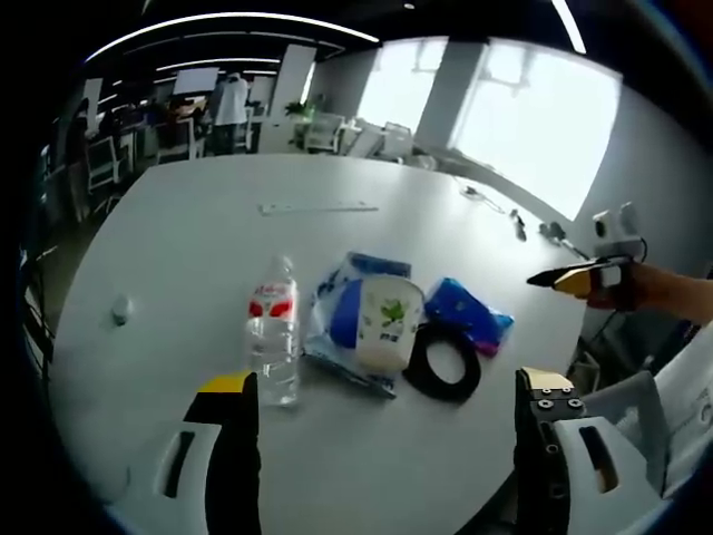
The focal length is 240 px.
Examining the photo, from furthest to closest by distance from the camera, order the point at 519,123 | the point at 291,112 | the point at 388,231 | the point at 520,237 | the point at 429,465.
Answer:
the point at 291,112 → the point at 519,123 → the point at 520,237 → the point at 388,231 → the point at 429,465

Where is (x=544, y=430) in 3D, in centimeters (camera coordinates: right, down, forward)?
(5.4, 5.1, 5.0)

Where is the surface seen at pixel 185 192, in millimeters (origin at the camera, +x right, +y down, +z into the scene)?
(-499, -211, 428)

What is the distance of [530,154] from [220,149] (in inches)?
130.29

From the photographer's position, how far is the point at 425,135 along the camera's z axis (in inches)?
106.94

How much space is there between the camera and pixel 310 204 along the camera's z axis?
520mm

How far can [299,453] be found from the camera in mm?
150

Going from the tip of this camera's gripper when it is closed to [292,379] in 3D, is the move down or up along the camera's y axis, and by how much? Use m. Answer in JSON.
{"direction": "down", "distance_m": 0.042}

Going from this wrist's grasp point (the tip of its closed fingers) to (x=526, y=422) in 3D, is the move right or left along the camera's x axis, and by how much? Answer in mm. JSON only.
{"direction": "right", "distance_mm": 59}

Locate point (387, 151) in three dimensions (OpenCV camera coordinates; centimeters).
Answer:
(8.0, -121.5, 211.6)

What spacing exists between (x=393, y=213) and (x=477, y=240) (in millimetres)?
256

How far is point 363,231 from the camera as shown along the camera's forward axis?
1.586ft

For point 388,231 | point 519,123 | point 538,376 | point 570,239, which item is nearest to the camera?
point 538,376

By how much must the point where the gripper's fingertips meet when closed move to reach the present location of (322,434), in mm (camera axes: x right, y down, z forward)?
(-48, 91, 47)

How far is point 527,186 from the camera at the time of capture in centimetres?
193.1

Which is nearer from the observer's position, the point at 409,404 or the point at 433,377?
the point at 409,404

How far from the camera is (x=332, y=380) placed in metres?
0.218

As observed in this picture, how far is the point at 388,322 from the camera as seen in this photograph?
0.215 meters

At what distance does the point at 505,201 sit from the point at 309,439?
176.0cm

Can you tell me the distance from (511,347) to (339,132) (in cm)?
341.6

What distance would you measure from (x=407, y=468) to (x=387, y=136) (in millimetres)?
2421

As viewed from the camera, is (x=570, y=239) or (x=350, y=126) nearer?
(x=570, y=239)

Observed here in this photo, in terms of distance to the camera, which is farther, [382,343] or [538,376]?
[382,343]

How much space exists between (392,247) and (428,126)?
9.688 feet

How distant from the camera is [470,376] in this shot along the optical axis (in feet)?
0.843

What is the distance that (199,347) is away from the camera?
19.1cm

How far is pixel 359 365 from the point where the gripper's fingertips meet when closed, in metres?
0.116
